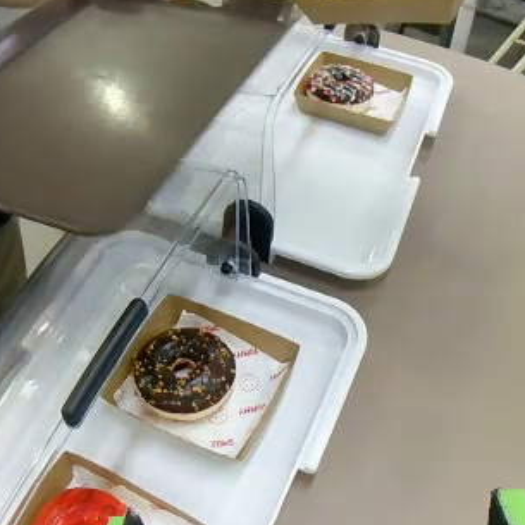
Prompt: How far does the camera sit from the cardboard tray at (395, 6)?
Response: roughly 43 cm

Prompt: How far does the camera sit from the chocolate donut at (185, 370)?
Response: roughly 56 cm

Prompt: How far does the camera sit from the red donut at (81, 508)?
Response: roughly 49 cm

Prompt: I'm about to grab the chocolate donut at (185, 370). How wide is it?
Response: roughly 9 cm

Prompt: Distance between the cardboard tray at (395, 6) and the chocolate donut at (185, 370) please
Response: roughly 36 cm

